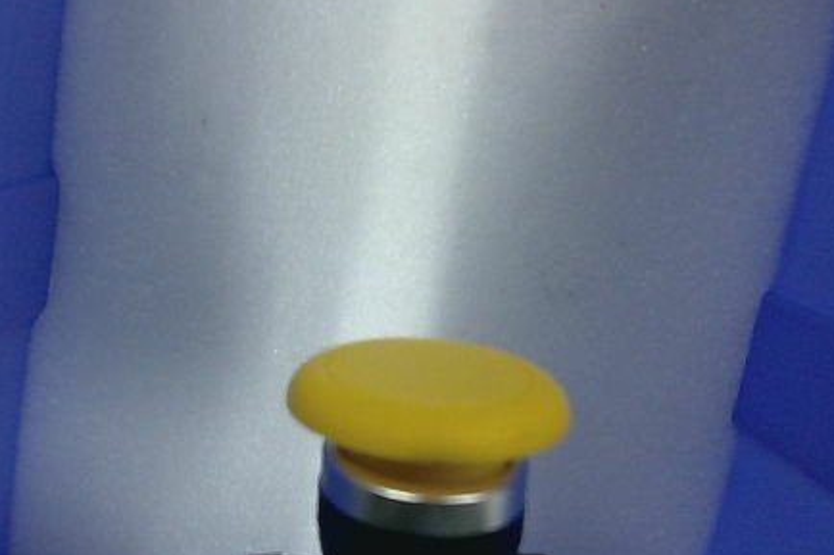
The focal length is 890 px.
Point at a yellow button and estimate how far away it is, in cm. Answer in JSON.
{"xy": [419, 402], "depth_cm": 13.4}
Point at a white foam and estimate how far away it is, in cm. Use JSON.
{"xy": [479, 81], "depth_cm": 21.6}
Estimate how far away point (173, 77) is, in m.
0.217
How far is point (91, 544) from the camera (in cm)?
24.0
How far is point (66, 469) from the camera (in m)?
0.236
